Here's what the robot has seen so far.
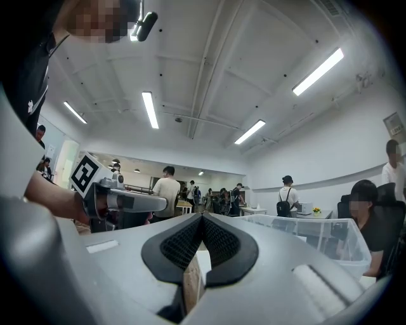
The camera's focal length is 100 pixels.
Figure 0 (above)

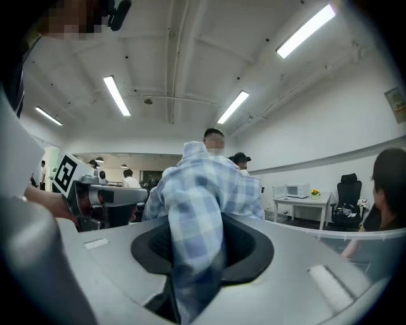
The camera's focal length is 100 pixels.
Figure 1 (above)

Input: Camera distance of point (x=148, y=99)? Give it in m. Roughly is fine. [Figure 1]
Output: About 1.6 m
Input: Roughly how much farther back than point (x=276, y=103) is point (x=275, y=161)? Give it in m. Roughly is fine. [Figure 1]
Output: About 0.5 m
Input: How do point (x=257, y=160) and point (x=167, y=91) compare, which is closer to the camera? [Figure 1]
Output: Point (x=167, y=91)
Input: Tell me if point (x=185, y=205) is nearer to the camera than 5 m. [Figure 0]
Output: Yes
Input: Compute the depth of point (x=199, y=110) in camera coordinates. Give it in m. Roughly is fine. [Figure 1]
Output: About 2.9 m
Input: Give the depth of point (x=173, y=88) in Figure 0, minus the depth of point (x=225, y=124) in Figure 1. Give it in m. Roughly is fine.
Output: -1.5 m
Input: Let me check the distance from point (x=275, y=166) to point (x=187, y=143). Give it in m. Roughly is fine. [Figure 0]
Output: About 3.3 m
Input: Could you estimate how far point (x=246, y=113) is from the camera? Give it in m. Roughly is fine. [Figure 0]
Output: About 2.4 m
